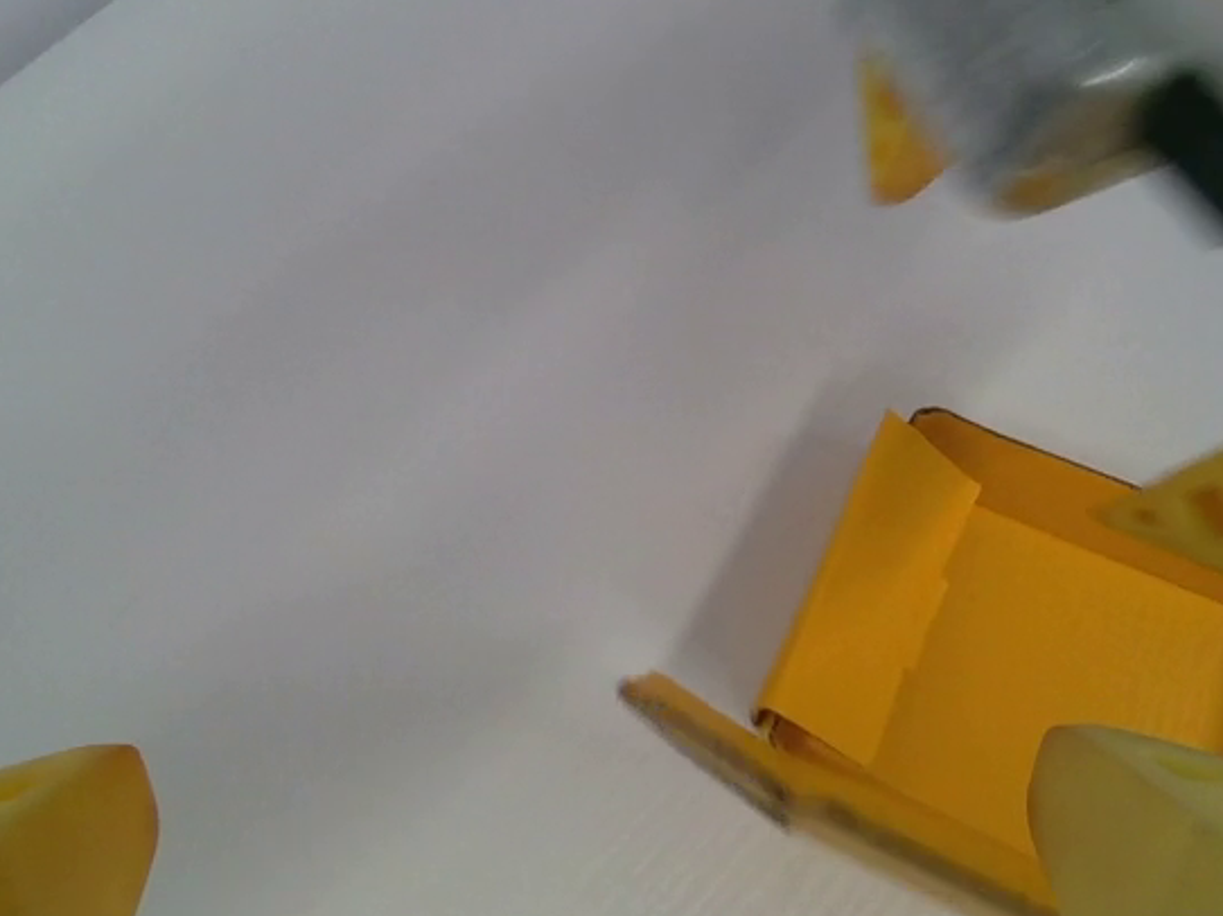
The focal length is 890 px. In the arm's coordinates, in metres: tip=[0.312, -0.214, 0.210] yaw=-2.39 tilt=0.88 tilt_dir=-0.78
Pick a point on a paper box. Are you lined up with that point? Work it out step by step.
Paper box: pixel (1016, 639)
Where the gripper would land if it went straight down: (607, 829)
Gap right in the picture ~ 0.132 m
Gap up in the picture ~ 0.055 m
Picture right, in the arm's axes = (cos(yaw), sin(yaw)) = (cos(-2.39), sin(-2.39)) = (-0.731, -0.683)
Picture up, in the arm's axes = (-sin(yaw), cos(yaw)) = (0.683, -0.731)
Move = gap right * picture right + gap up * picture up = 0.132 * (-0.731, -0.683) + 0.055 * (0.683, -0.731) = (-0.059, -0.130) m
New position = tip + move = (0.312, -0.214) + (-0.059, -0.130) = (0.253, -0.344) m
Length of the move = sqrt((-0.059)**2 + (-0.130)**2) = 0.143 m
Lined up (within 0.02 m)? 0.143 >= 0.02, so no
